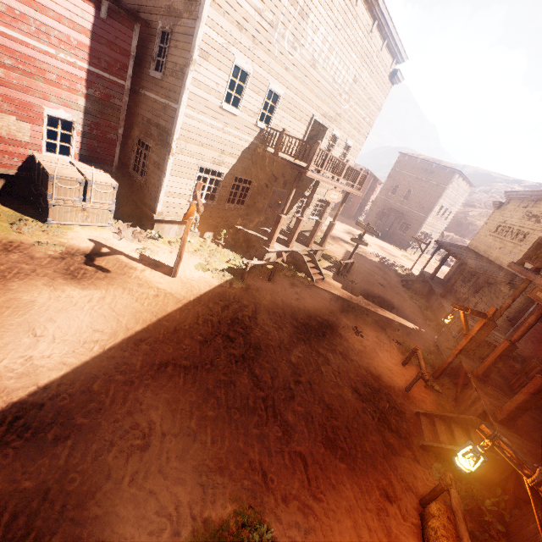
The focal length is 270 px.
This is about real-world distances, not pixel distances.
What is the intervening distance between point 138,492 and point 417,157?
42.3 meters

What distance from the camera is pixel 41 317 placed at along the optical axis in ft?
19.7

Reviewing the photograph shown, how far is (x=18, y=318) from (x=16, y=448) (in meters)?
2.89

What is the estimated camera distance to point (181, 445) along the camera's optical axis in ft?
15.8

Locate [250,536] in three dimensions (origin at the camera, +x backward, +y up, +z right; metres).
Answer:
(-4.05, -3.97, -0.31)

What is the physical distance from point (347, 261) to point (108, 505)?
50.4 ft

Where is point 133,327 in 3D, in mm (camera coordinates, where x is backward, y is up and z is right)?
(-6746, -1402, -3426)

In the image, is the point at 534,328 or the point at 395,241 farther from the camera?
the point at 395,241

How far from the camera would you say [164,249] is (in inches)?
429

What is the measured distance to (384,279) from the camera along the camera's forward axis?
792 inches

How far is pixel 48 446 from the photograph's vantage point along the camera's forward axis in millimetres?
4090

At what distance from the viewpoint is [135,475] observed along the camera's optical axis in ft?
13.7

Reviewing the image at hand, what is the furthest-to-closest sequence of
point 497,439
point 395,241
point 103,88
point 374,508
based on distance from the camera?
point 395,241 → point 103,88 → point 374,508 → point 497,439

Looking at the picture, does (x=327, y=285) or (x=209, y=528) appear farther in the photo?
(x=327, y=285)

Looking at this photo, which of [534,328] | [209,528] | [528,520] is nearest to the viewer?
[209,528]

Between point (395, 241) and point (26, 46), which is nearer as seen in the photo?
point (26, 46)

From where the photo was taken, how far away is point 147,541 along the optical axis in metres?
3.62

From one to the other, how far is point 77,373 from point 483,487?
956 centimetres

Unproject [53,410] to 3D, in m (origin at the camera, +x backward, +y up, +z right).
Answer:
(-4.52, -2.33, -3.63)

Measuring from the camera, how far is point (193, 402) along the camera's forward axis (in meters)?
5.63

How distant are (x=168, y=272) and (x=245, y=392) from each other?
17.1ft

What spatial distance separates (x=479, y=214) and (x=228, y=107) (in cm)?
6465

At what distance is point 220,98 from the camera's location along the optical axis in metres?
10.2
